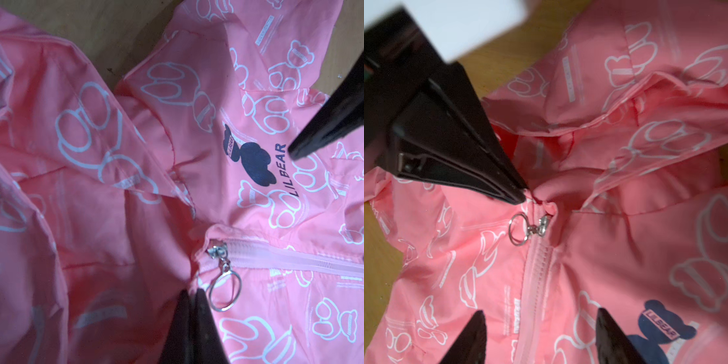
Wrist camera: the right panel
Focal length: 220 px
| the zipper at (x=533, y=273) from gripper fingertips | 6.2 centimetres |
